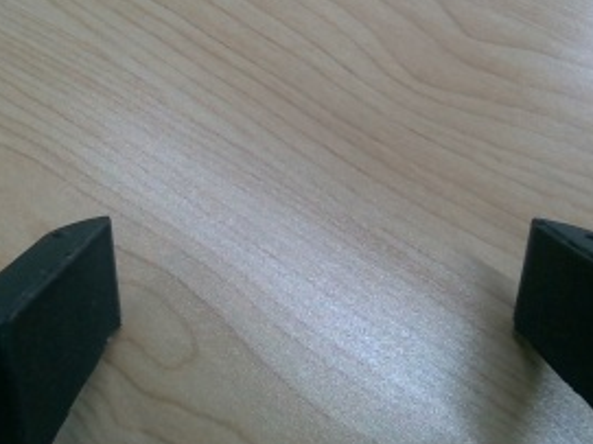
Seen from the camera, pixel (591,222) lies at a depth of 115mm.
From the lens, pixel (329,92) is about 129mm away.
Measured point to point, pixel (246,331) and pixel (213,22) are 93mm apart.
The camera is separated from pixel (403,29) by 141mm.
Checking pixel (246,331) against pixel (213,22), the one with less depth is pixel (246,331).
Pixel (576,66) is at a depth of 137mm.
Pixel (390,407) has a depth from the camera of 94mm.
